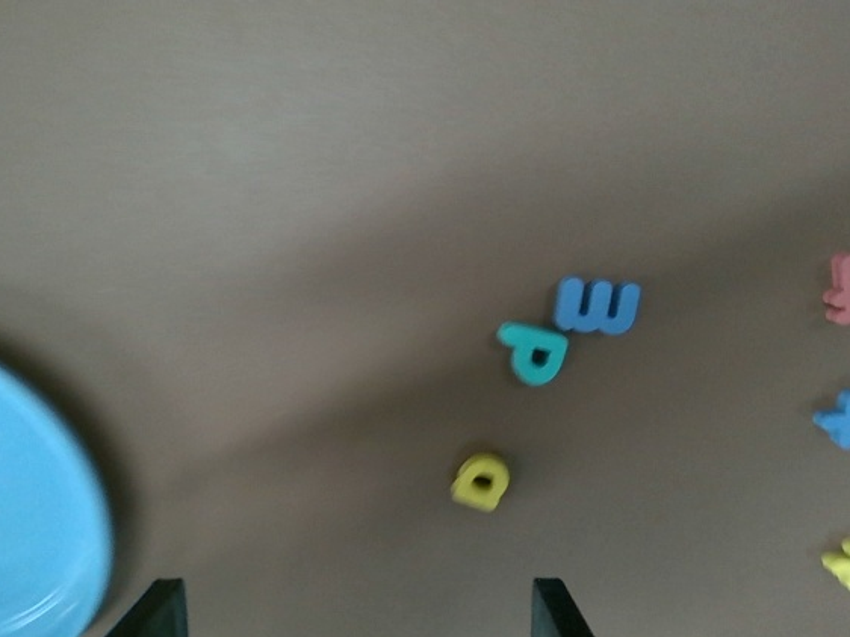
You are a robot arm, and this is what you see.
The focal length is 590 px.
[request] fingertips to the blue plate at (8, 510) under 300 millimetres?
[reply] Yes.
